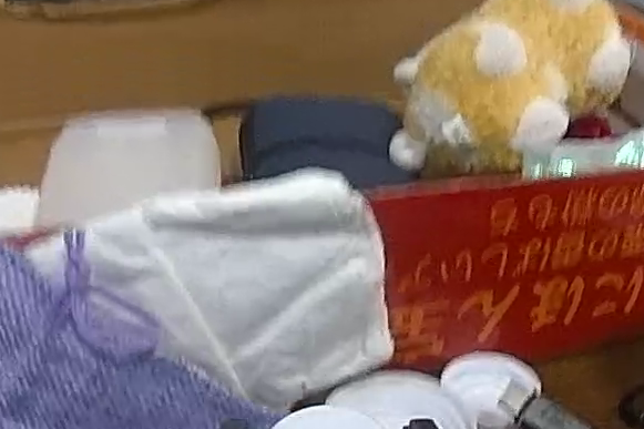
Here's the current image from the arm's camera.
Prompt: Horizontally in the image, is the purple cloth bag seen at (38, 388) on the left or the right of the cardboard box seen at (493, 263)?
Response: Left.

Prompt: Moving the purple cloth bag seen at (38, 388) horizontally to reach the yellow spotted plush toy: right or left?
Response: Right.

Prompt: I'm curious, is the yellow spotted plush toy narrower than 32 millimeters? True or false?
Response: False.

Prompt: Destination is the purple cloth bag seen at (38, 388). Moving the yellow spotted plush toy there: closer to the camera or farther from the camera?
Response: Closer.

